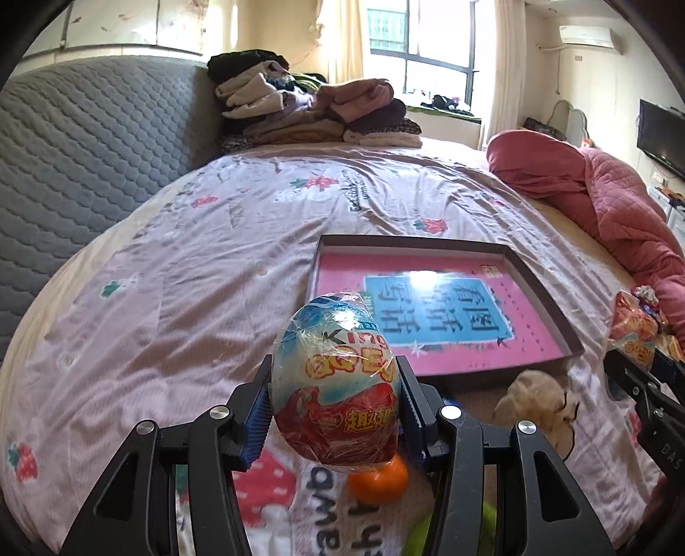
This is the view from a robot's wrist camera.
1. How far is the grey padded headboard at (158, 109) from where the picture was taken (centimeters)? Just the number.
60.1
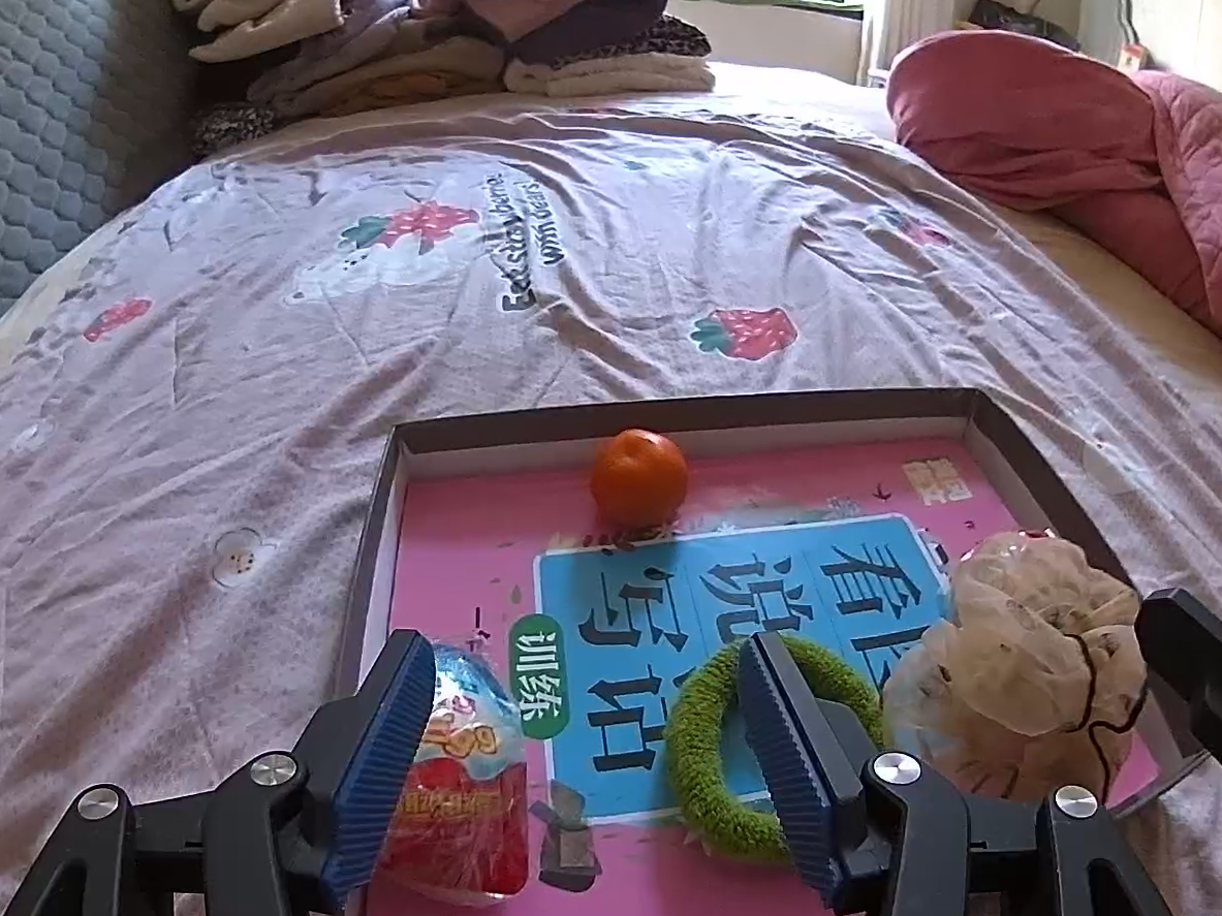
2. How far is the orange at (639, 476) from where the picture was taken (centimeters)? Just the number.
25.3
